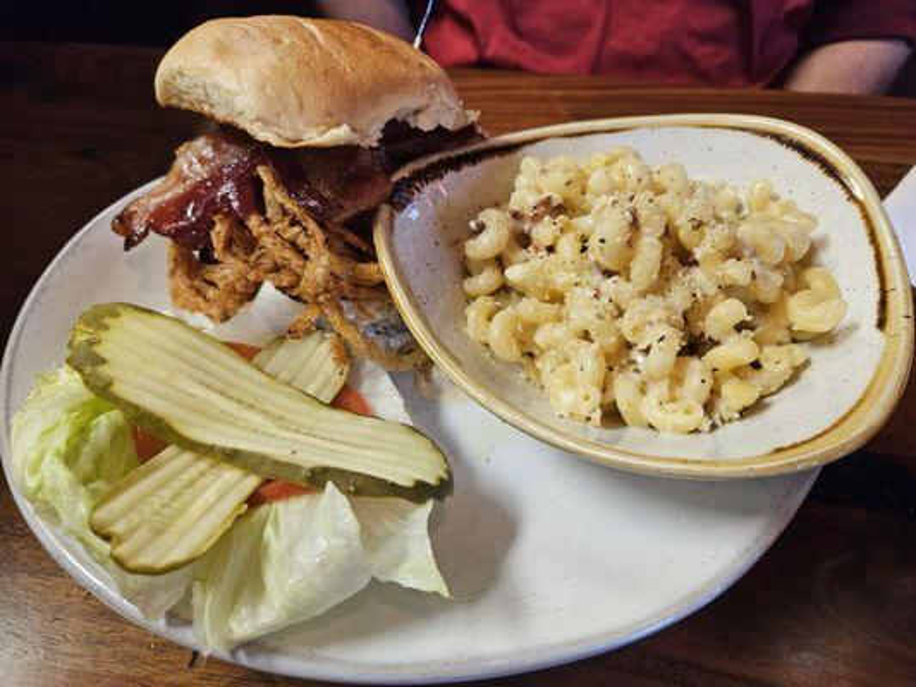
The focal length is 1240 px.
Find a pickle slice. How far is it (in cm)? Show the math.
Location: (246, 409)
Edges: (71, 337), (449, 492)
Size in the image = √((449 − 71)² + (492 − 337)²) = 409 px
Actual size ≈ 12.4 cm
Depth = focal length × actual size ÷ size in the image = 1240 × 12.4 ÷ 409 = 37.6 cm
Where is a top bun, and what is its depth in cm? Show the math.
Location: (305, 81)
Edges: (160, 67), (473, 112)
Size in the image = √((473 − 160)² + (112 − 67)²) = 316 px
Actual size ≈ 10.4 cm
Depth = focal length × actual size ÷ size in the image = 1240 × 10.4 ÷ 316 = 40.8 cm
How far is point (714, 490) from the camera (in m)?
0.383
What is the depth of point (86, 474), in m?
0.359
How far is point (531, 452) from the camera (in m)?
0.400
